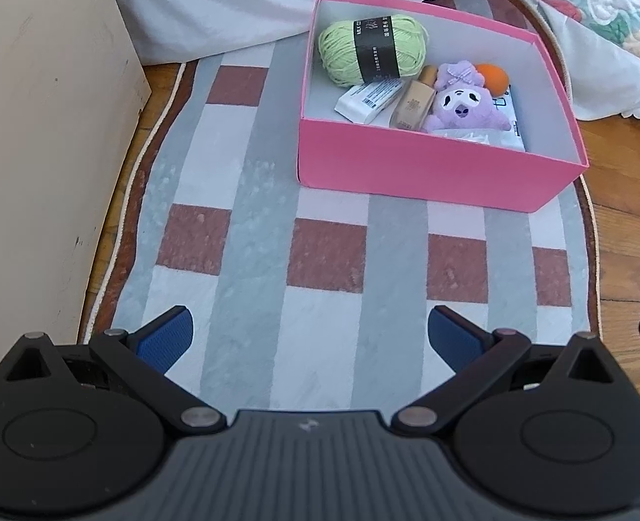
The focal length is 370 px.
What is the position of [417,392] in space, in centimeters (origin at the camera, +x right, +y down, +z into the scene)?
(8.9, 12.3, 31.8)

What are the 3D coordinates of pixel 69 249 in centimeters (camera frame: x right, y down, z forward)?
(-23.1, -0.5, 28.5)

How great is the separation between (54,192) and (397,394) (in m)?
0.350

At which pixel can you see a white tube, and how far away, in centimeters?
(368, 100), 38.3 centimeters

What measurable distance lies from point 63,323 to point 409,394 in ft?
1.069

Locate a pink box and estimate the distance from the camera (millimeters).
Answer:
(432, 176), 329 millimeters

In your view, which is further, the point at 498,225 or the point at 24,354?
the point at 498,225

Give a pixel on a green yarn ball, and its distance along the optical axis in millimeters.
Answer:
(372, 48), 336 millimeters

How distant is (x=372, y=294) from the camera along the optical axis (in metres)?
0.344

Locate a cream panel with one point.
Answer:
[6,116]

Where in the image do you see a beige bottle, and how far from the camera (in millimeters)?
(414, 106), 373 millimeters

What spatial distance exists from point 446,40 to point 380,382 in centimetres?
39.5

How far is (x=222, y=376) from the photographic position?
0.311 metres

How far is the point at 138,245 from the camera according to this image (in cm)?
34.1

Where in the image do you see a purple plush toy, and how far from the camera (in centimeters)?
(464, 106), 36.9 centimeters

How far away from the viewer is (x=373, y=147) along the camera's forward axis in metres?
0.295

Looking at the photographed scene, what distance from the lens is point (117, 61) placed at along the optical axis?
12.09 inches

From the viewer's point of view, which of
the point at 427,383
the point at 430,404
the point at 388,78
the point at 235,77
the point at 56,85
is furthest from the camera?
the point at 235,77

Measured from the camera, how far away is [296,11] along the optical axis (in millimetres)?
395

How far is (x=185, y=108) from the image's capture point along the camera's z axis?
1.296 feet

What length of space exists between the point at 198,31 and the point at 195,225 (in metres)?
0.252

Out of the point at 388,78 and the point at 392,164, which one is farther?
the point at 388,78

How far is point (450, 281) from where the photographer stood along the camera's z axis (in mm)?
353
